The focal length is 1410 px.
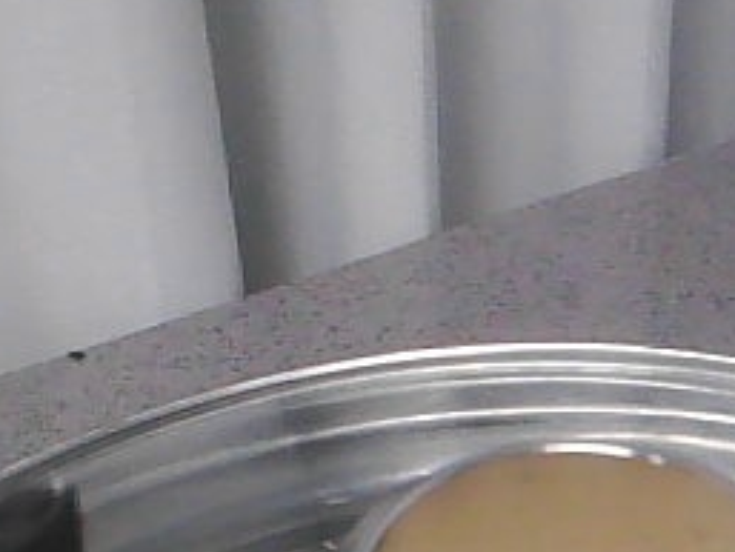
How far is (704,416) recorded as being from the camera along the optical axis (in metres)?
0.24

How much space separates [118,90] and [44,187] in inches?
1.70

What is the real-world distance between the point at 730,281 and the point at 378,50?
0.17m

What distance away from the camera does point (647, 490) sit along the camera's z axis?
0.13 meters

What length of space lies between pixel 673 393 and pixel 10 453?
0.28m

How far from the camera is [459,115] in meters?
0.60

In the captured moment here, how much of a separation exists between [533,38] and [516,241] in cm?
9.3

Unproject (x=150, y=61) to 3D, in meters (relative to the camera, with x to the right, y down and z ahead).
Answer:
(-0.074, -0.073, 0.487)

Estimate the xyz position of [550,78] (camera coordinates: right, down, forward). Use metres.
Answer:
(0.081, -0.088, 0.620)

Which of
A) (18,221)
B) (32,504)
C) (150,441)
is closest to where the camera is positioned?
(32,504)

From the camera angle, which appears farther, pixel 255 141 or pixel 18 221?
pixel 255 141

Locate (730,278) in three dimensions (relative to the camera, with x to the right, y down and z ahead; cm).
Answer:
(14.3, 0.1, 54.5)

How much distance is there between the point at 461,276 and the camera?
555mm

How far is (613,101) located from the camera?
0.64 metres

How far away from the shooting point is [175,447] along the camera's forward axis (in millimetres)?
240

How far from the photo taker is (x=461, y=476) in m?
0.13

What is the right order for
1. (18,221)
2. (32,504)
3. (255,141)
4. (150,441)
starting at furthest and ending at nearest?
1. (255,141)
2. (18,221)
3. (150,441)
4. (32,504)

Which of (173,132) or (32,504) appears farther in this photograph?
(173,132)

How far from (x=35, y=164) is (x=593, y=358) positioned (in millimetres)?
292

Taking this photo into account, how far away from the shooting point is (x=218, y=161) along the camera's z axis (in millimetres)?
518

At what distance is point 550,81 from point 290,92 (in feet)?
0.44

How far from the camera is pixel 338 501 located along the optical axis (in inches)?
9.64
